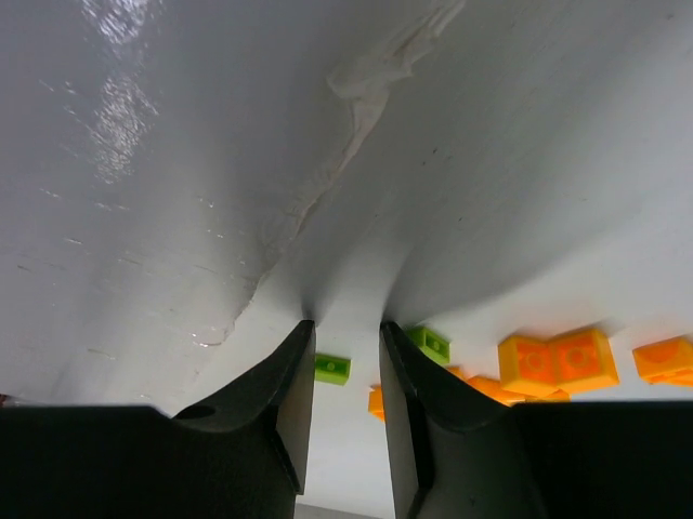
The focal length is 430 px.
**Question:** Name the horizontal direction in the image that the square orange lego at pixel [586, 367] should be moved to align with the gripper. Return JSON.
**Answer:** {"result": "left"}

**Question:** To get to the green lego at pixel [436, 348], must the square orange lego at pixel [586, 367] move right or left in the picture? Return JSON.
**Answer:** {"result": "left"}

